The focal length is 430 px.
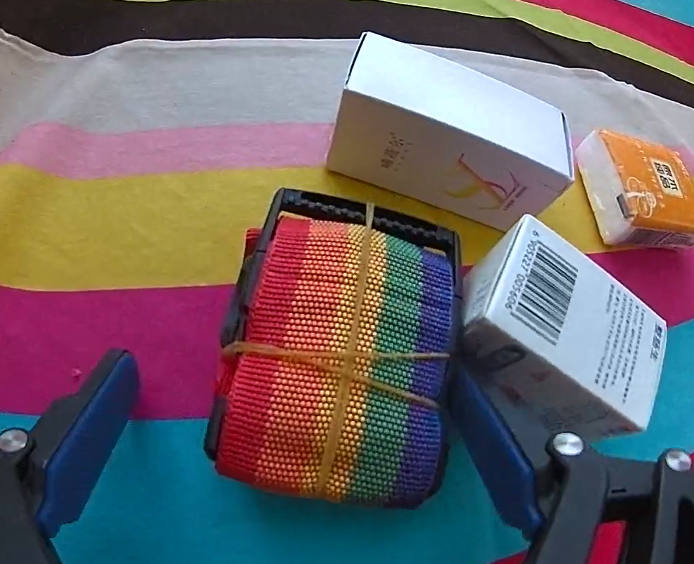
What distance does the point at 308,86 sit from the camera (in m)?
0.176

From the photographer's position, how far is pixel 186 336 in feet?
0.411

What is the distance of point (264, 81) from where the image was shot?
0.564 feet

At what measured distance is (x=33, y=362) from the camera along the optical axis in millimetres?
107

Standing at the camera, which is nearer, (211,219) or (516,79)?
(211,219)

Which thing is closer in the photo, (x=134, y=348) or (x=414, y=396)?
(x=414, y=396)

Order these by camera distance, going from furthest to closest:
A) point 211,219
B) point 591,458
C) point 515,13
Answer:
point 515,13 → point 211,219 → point 591,458

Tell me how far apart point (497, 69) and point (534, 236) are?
0.472 feet

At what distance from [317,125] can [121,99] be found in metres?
0.085

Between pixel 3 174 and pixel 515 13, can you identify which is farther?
pixel 515 13

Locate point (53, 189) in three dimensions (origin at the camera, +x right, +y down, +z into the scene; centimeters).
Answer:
(-10.5, -3.2, 12.8)

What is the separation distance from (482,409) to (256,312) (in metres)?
0.058

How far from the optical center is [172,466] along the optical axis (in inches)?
4.33

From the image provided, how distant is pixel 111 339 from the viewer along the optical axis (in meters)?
0.119

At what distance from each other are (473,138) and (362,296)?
0.063 m

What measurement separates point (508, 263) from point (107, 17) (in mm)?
218

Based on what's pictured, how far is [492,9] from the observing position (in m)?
0.240

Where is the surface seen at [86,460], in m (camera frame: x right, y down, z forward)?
(-0.055, 0.041, 0.076)

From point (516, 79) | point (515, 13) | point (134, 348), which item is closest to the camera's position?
point (134, 348)

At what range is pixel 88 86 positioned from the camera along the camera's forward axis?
150 mm

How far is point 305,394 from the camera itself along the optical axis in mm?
93

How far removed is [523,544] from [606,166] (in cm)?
15.7

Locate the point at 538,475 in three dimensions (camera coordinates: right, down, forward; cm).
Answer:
(3.8, 3.8, 7.2)
